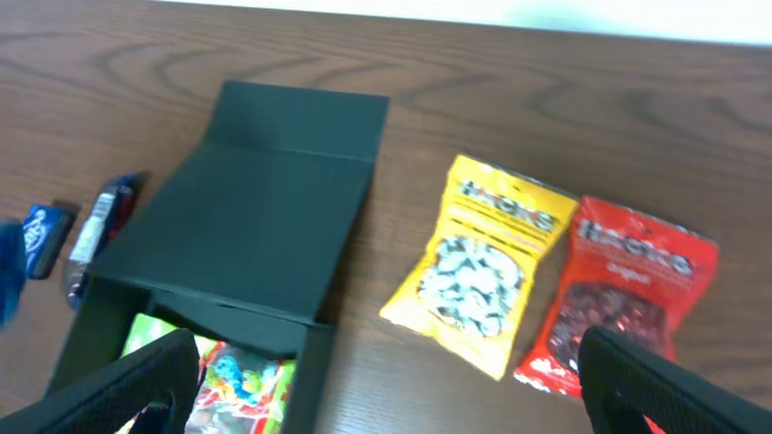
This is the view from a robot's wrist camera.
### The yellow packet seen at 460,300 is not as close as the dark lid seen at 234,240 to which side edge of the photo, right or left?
left

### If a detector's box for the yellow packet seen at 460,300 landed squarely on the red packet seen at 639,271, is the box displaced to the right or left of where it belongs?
right

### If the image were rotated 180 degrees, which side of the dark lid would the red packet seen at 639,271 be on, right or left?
left

